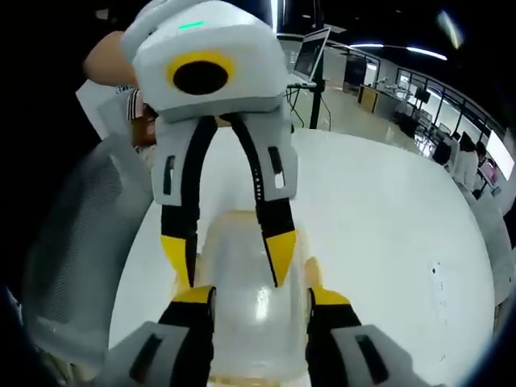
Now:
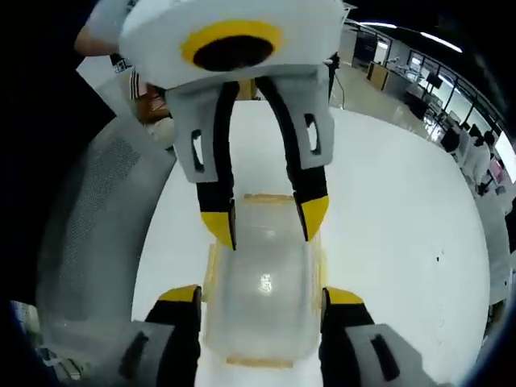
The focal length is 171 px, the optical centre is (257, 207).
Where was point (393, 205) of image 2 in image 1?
[380, 222]
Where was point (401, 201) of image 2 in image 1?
[389, 217]
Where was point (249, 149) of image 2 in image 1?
[232, 172]
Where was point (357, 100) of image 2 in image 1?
[349, 124]
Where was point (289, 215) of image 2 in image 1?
hidden
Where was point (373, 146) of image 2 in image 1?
[359, 164]
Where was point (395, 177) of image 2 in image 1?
[382, 193]
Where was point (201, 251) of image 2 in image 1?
hidden
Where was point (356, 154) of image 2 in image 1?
[340, 173]
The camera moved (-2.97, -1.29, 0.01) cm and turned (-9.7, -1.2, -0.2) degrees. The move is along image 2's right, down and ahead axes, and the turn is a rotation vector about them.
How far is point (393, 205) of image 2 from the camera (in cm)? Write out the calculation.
Same point in image 1: (380, 222)
Lens distortion: too large to triangulate
Depth ≈ 26.5 cm
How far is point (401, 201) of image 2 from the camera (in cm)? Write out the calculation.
Same point in image 1: (389, 217)
Lens distortion: too large to triangulate
Depth ≈ 26.9 cm
